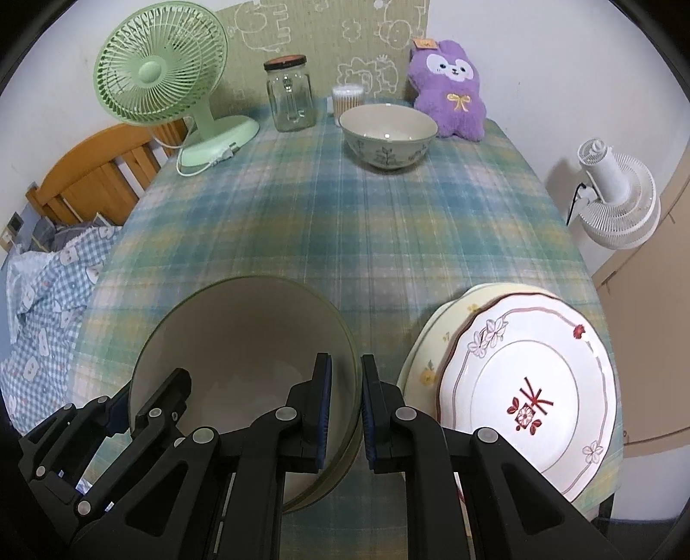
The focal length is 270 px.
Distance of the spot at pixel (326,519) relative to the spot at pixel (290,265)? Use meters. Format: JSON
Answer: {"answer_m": 0.240}
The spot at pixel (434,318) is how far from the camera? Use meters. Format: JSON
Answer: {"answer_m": 0.193}
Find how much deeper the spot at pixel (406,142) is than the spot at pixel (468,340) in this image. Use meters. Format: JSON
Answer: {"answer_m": 0.089}
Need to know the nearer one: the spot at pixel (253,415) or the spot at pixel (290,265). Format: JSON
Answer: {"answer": "spot at pixel (253,415)"}
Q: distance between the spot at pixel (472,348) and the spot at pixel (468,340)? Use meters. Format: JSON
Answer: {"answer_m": 0.007}
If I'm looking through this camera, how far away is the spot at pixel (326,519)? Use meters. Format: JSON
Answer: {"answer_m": 0.155}
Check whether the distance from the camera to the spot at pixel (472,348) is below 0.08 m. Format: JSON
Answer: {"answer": false}
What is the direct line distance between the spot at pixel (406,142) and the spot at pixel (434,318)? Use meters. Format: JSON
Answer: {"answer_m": 0.200}
